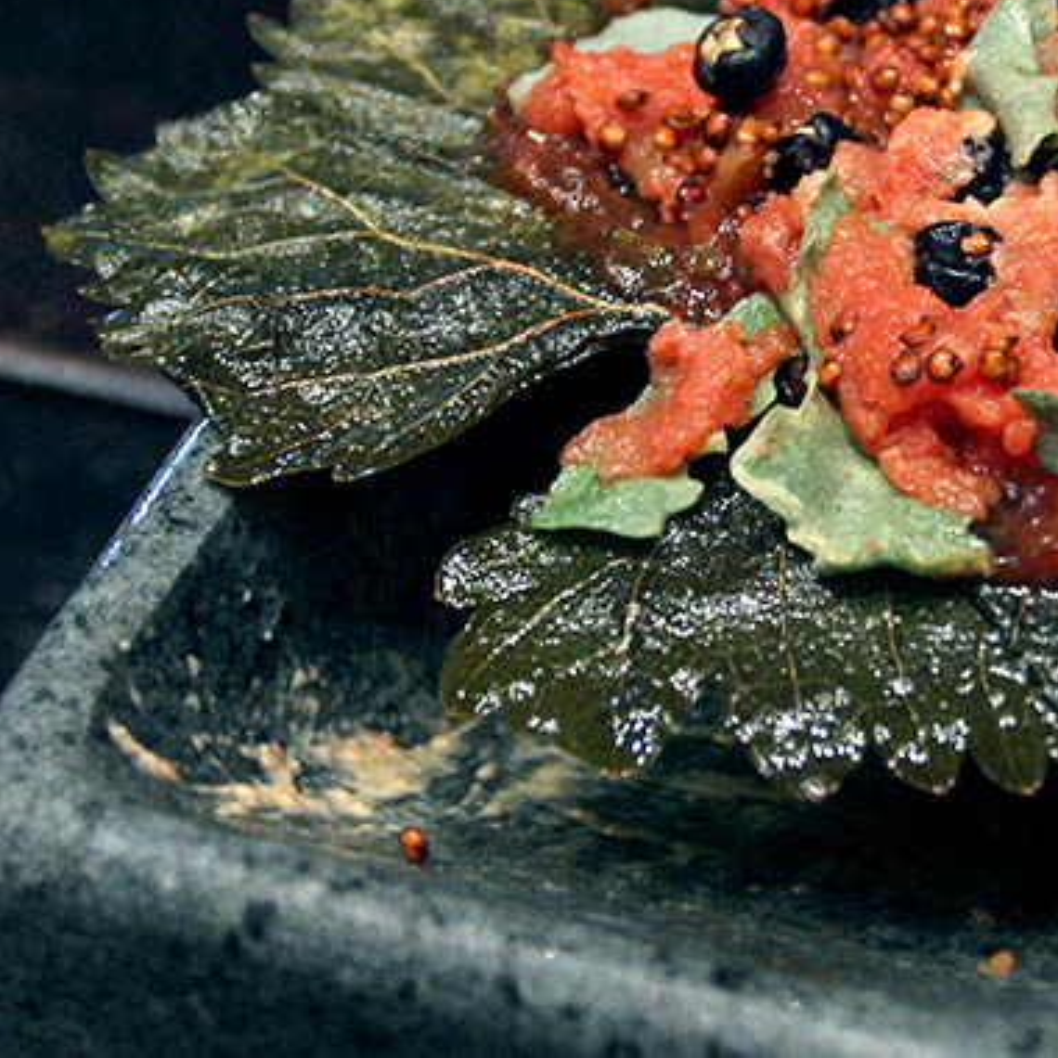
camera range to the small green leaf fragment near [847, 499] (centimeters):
26
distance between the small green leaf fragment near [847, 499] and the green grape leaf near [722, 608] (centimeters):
1
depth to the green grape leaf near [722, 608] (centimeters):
26
